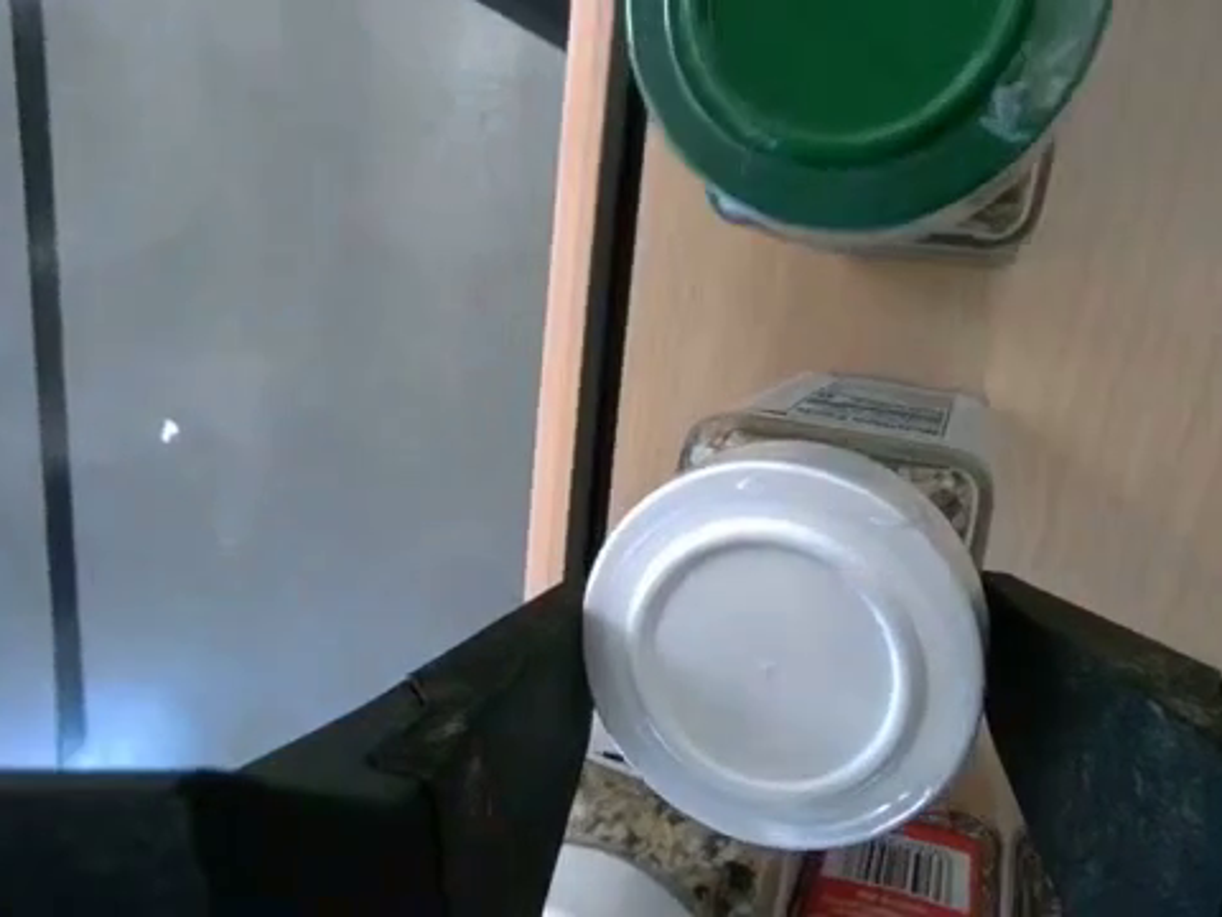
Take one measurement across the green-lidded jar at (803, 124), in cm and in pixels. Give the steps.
True span ≈ 3.6 cm
Edges: (660, 124), (1052, 124)
Span in pixels = 1052 - 660 = 392 px
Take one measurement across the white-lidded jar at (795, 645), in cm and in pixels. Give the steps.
True span ≈ 4.1 cm
Edges: (586, 645), (983, 645)
Span in pixels = 983 - 586 = 397 px
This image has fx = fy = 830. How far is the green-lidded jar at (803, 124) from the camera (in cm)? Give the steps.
Depth = focal length * true span / span in pixels = 830 * 3.6 / 392 = 7.6 cm
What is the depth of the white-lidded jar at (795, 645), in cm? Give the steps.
Depth = focal length * true span / span in pixels = 830 * 4.1 / 397 = 8.6 cm
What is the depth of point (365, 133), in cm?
113.5
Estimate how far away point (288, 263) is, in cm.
122.2
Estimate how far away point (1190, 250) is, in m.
0.155
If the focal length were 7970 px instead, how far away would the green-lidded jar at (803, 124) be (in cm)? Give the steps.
Depth = focal length * true span / span in pixels = 7970 * 3.6 / 392 = 73.2 cm
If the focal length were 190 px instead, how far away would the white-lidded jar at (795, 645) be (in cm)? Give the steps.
Depth = focal length * true span / span in pixels = 190 * 4.1 / 397 = 2.0 cm
